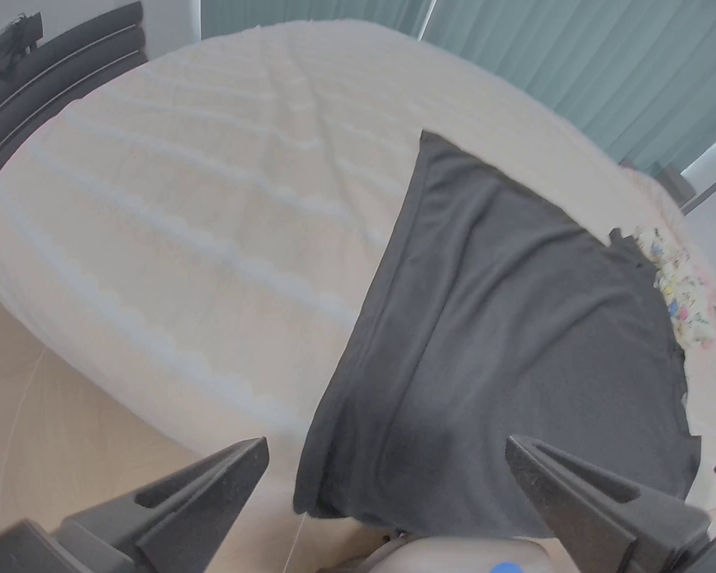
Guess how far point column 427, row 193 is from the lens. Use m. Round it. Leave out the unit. 0.25
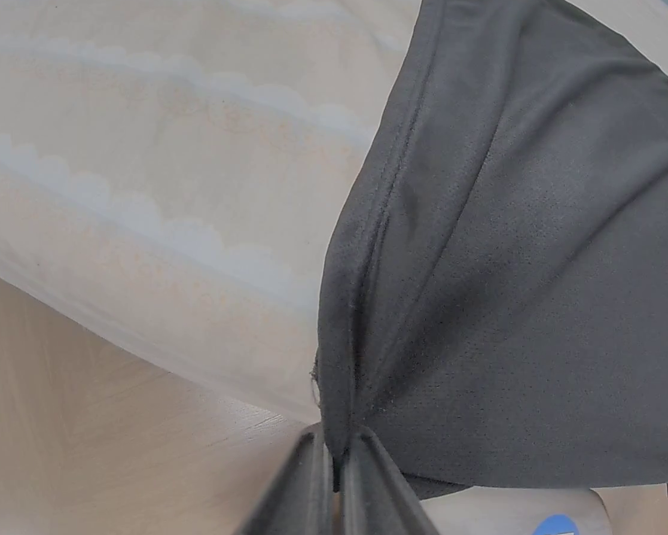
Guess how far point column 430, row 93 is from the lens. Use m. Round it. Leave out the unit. 0.14
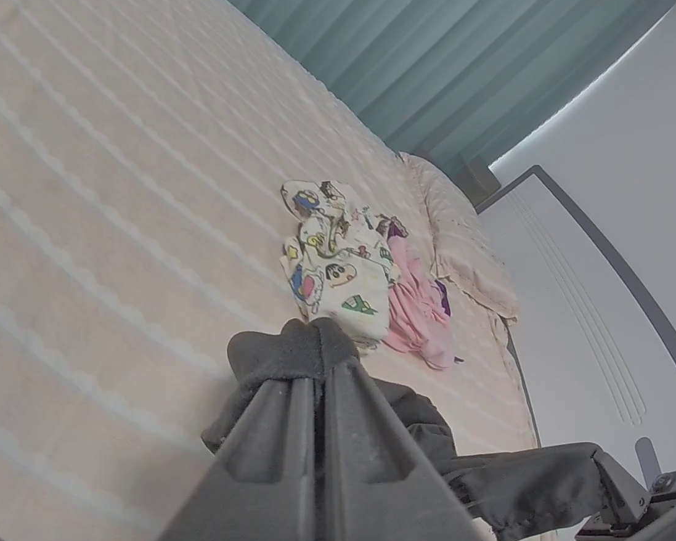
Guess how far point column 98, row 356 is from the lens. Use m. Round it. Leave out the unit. 0.24
